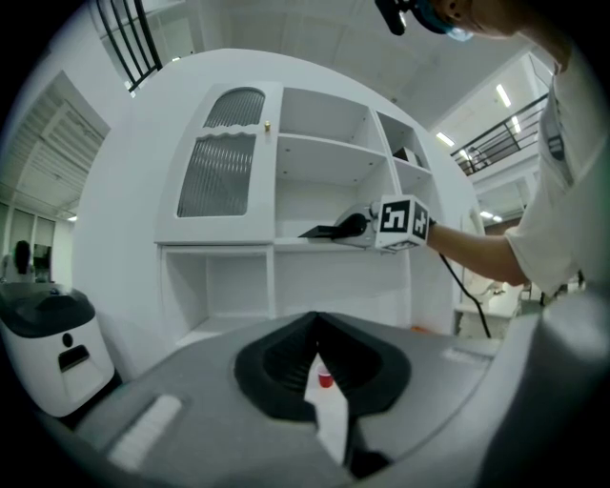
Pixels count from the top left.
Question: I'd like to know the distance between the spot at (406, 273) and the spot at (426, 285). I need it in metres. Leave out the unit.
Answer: 0.127

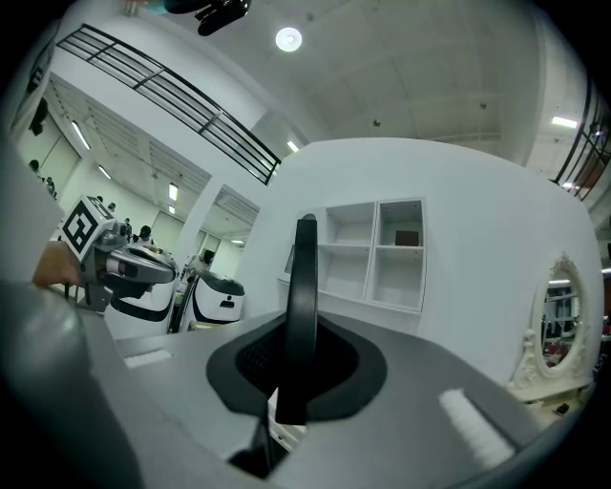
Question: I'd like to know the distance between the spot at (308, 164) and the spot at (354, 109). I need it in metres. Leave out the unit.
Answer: 2.734

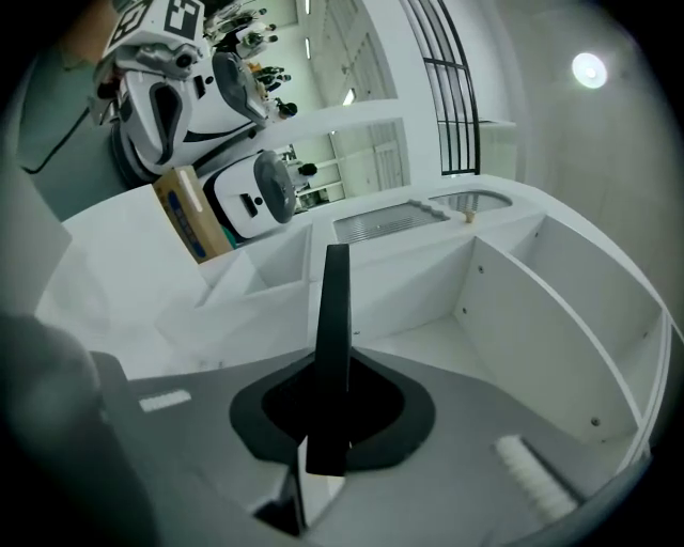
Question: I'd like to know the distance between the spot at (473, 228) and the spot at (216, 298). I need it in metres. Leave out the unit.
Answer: 0.587

